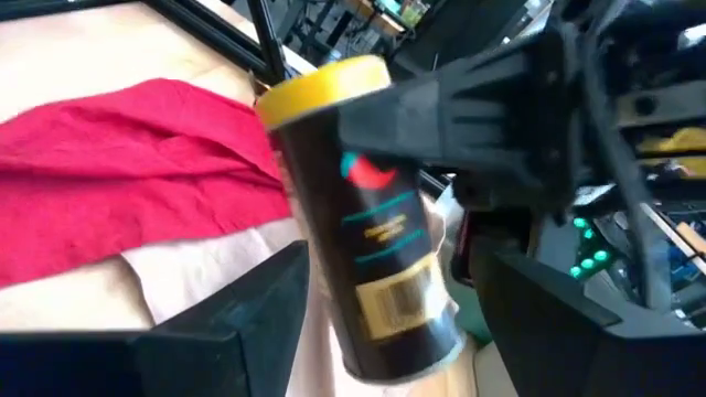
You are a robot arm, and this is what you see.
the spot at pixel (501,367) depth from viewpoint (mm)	345
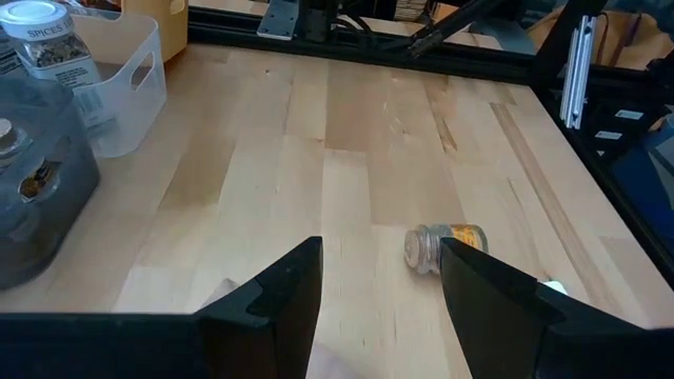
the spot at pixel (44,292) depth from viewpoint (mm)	233
